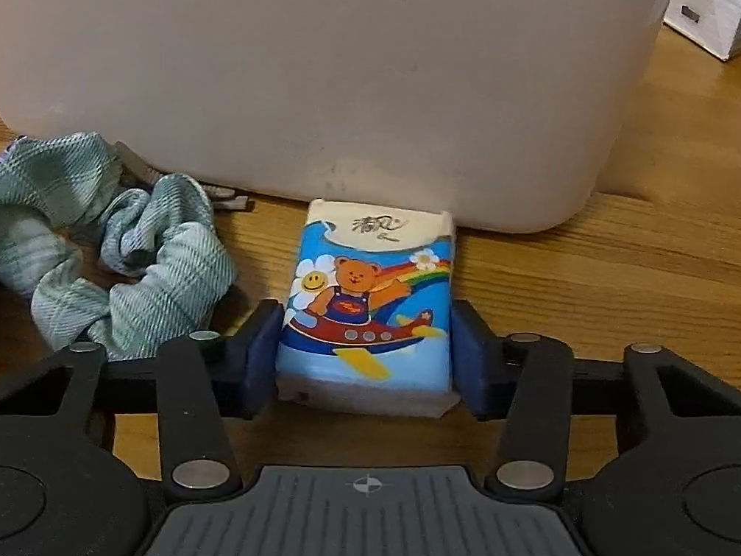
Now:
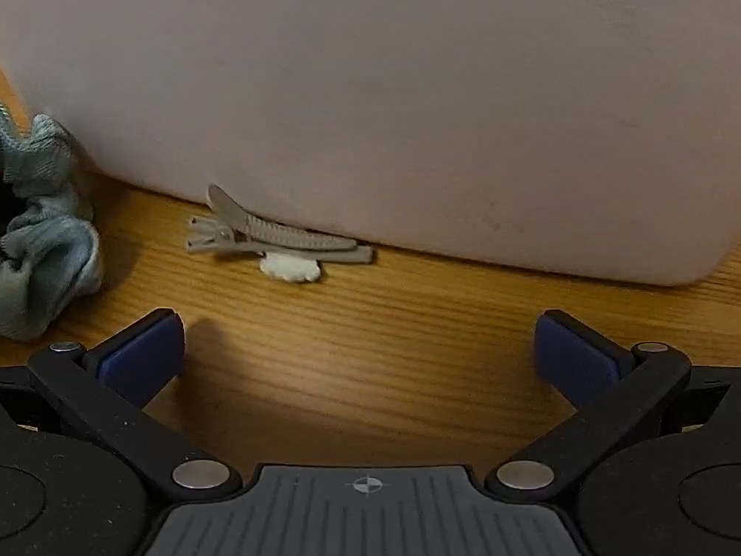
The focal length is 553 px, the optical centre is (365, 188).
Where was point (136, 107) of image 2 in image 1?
[67, 80]
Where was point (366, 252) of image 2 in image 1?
[248, 200]
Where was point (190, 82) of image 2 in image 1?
[100, 55]
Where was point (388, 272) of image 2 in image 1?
[266, 218]
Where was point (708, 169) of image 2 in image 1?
[508, 107]
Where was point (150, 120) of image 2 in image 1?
[77, 90]
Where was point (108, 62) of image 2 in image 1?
[45, 43]
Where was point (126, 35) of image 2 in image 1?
[55, 20]
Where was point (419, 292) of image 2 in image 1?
[290, 234]
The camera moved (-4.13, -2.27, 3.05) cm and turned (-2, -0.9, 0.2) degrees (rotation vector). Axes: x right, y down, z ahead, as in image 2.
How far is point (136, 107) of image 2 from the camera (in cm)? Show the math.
Match in image 1: (67, 80)
Lens distortion: too large to triangulate
Estimated depth ~ 15.0 cm
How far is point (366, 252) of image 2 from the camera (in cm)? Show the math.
Match in image 1: (248, 200)
Lens distortion: small
Without the rotation = (248, 200) rotated by (2, 0.9, -0.2) degrees = (257, 181)
Disparity in x = 257 - 366 = -109 px
Pixels from centre = 257 - 365 = -108 px
Depth = (focal length * move right - pixels from centre * move ahead) / disparity = (553 * (-4.13) - (-108) * 3.05) / (-109) = (-2283.89 - (-329.4)) / (-109) = -1954.49 / (-109) = 17.9 cm
